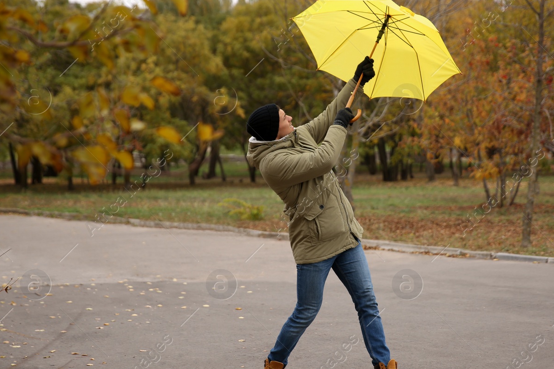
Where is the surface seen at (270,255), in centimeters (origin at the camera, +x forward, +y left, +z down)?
(1162, 11, 130)

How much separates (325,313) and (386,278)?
2.33 metres

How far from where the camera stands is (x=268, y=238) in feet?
45.9

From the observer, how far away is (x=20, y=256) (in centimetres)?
1124

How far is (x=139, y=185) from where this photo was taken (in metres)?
37.1

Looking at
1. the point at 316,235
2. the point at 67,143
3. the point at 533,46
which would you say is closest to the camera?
the point at 67,143

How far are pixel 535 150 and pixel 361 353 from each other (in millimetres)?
7528

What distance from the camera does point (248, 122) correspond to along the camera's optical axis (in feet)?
15.1

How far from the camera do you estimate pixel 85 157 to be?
71.0 inches

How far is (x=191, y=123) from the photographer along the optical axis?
120 feet

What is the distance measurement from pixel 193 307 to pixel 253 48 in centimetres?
2961

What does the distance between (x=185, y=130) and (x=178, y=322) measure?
2602 centimetres

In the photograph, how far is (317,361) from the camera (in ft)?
17.6

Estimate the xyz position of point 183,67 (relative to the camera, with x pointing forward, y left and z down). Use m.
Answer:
(34.91, 5.06, -6.37)

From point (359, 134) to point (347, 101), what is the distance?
46.6 feet

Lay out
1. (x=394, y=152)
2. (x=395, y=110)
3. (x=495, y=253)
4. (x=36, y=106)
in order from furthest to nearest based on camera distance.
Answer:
(x=394, y=152) > (x=395, y=110) > (x=495, y=253) > (x=36, y=106)

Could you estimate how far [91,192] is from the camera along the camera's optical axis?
30.6m

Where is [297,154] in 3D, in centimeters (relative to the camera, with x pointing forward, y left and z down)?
(434, -14, -20)

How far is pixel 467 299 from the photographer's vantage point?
25.0 ft

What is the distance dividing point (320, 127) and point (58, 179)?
1220 inches

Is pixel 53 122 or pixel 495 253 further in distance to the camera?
pixel 495 253

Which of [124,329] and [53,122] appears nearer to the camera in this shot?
[53,122]

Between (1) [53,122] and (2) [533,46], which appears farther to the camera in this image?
(2) [533,46]
